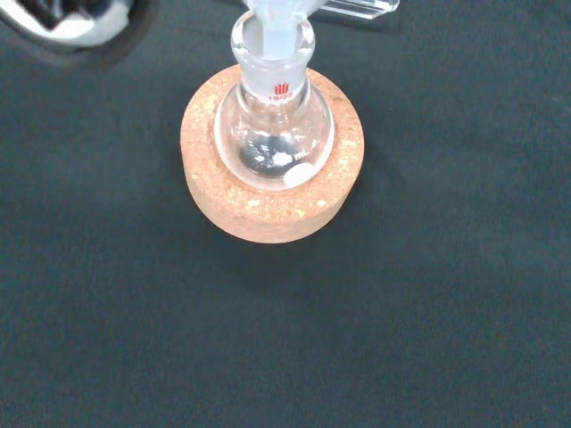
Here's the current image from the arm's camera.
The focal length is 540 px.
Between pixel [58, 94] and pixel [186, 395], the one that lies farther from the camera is pixel [58, 94].
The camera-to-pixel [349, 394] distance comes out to 8.9 in.
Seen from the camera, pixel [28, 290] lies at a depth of 8.9 in.
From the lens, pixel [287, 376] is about 8.8 in away.
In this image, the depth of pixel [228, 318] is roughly 9.1 in.
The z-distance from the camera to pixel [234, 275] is 9.3 in.
